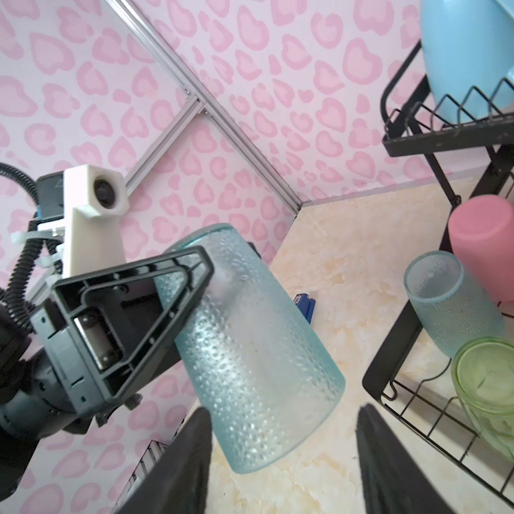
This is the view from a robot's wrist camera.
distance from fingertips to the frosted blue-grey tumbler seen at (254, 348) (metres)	0.054
